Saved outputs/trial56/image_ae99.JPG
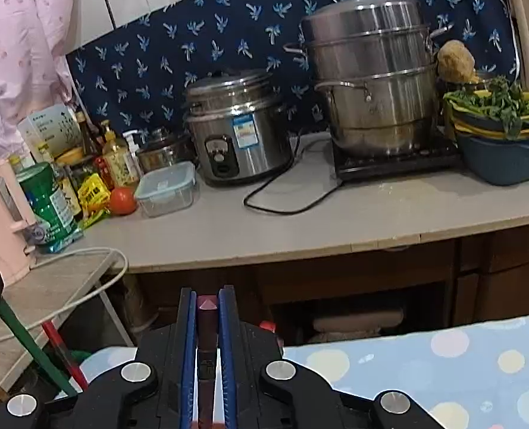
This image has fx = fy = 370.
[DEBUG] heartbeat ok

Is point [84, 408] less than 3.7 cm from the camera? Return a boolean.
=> False
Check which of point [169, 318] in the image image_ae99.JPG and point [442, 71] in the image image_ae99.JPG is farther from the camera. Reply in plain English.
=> It would be point [169, 318] in the image image_ae99.JPG.
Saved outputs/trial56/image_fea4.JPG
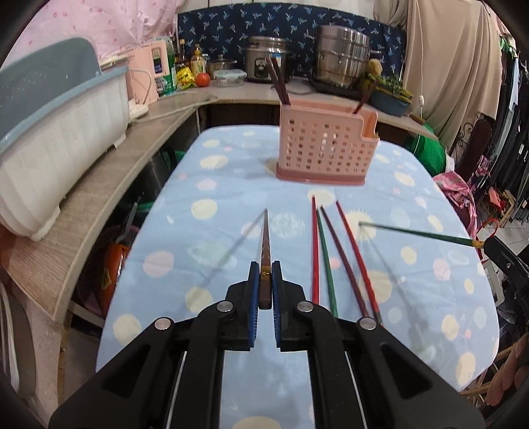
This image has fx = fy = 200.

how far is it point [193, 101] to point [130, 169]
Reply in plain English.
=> Roughly 39.5 cm.
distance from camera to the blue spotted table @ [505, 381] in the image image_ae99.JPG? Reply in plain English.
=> About 30.7 cm from the camera.
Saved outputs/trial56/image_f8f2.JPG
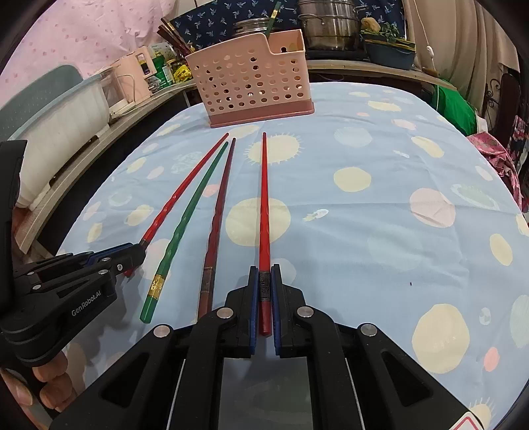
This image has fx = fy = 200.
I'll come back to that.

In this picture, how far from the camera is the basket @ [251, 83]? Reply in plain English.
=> Approximately 25.8 cm.
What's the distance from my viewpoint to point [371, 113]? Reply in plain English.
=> Its depth is about 25.9 cm.
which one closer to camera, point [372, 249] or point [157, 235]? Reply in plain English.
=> Point [372, 249] is closer.
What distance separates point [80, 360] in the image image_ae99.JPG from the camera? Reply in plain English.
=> Maybe 70.3 cm.
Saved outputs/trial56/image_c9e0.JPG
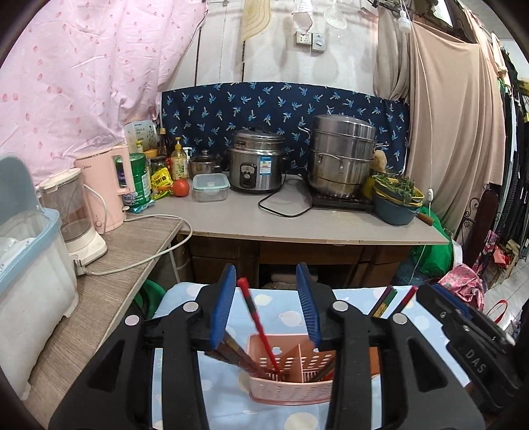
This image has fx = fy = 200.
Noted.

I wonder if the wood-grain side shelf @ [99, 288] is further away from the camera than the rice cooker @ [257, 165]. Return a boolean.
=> False
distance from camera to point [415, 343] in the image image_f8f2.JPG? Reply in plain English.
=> Roughly 7.7 cm.
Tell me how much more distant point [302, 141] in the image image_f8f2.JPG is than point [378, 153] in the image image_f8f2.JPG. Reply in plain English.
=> It's 4.2 cm deeper.
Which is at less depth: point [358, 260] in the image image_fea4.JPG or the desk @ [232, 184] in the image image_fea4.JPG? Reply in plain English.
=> Point [358, 260] in the image image_fea4.JPG is closer.
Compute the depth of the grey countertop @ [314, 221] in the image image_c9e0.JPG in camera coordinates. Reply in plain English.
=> Roughly 69.0 cm from the viewpoint.
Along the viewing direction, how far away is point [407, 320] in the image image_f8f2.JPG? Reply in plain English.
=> 8.8 cm, roughly.
